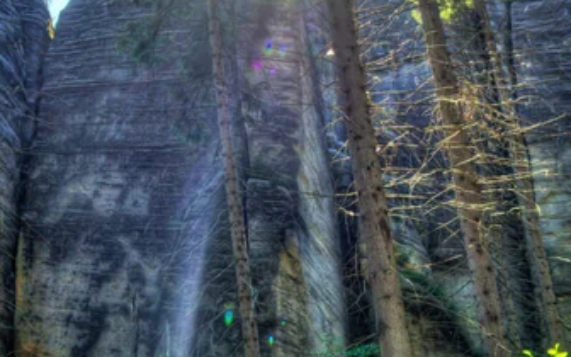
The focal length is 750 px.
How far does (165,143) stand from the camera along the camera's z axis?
16985 mm

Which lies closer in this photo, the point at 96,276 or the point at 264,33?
the point at 96,276

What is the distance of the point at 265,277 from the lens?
1395 centimetres

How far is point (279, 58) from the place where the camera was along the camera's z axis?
1781 cm

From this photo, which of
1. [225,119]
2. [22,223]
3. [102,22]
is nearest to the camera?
[225,119]

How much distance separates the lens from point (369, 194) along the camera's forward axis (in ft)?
27.6

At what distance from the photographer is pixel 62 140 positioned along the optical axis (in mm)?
17489

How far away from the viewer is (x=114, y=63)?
1834 cm

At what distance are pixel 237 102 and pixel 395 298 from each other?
895 cm

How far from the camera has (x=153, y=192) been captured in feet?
53.6

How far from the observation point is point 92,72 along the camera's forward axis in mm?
18424

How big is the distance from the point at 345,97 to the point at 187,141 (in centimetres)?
818

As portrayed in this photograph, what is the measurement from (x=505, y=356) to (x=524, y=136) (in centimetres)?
996

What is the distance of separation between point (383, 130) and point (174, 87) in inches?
318

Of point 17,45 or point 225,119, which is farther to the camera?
point 17,45

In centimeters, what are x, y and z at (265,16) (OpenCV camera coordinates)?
(-43, -355, 1663)

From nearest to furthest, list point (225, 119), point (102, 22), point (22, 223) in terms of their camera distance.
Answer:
point (225, 119) → point (22, 223) → point (102, 22)

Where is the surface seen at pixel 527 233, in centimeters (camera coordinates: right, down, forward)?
(559, 128, 1714)

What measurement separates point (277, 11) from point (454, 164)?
8264 mm

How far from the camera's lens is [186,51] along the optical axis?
17648 millimetres

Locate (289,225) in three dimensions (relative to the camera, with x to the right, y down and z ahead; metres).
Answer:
(0.08, 0.93, 14.80)

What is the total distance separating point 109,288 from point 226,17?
20.7 feet

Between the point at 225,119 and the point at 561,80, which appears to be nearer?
the point at 225,119
